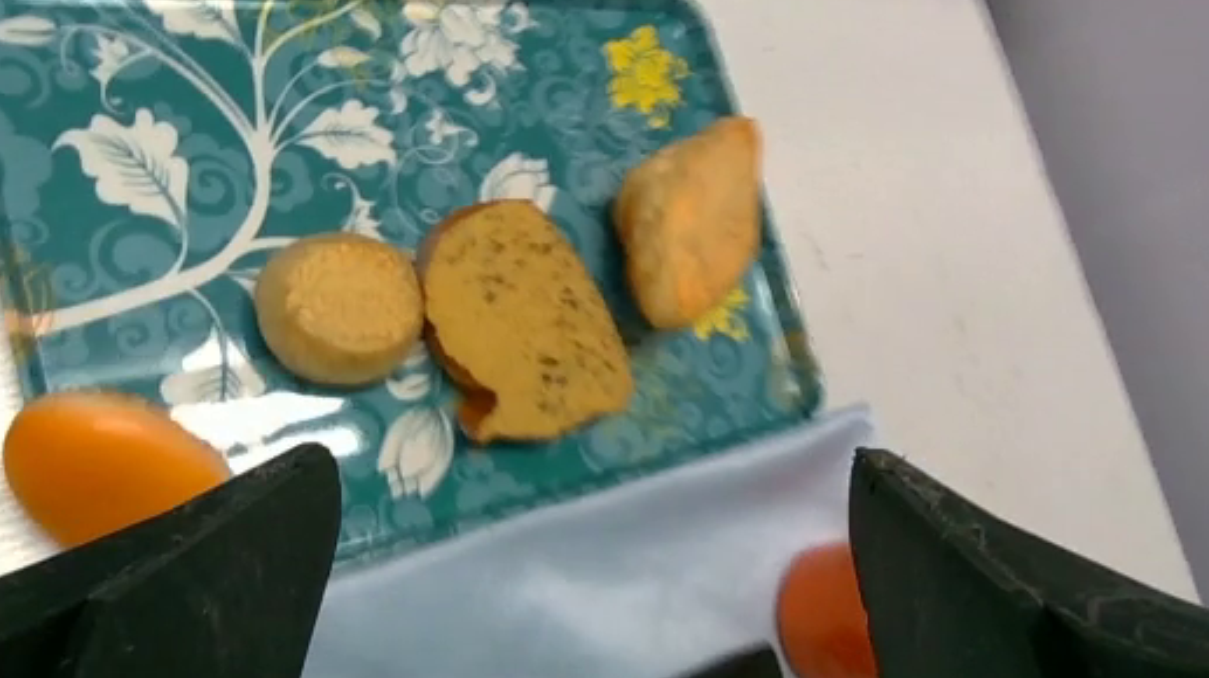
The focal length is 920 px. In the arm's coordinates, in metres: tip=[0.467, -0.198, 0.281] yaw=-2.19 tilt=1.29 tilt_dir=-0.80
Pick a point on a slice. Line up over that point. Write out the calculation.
Slice: pixel (517, 321)
Where the gripper would land: (264, 600)
Gap right in the image ≈ 0.088 m
Gap up in the image ≈ 0.127 m
Image right, in the arm's axes = (cos(yaw), sin(yaw)) = (cos(-2.19), sin(-2.19)) = (-0.580, -0.814)
Image up, in the arm's axes = (-sin(yaw), cos(yaw)) = (0.814, -0.580)
Move = gap right × image right + gap up × image up = 0.088 × (-0.580, -0.814) + 0.127 × (0.814, -0.580) = (0.052, -0.145) m
New position = tip + move = (0.467, -0.198) + (0.052, -0.145) = (0.519, -0.343) m
Distance to move = √(0.052² + (-0.145)²) = 0.154 m
Lined up before moving (within 0.02 m)? 0.154 ≥ 0.02, so no
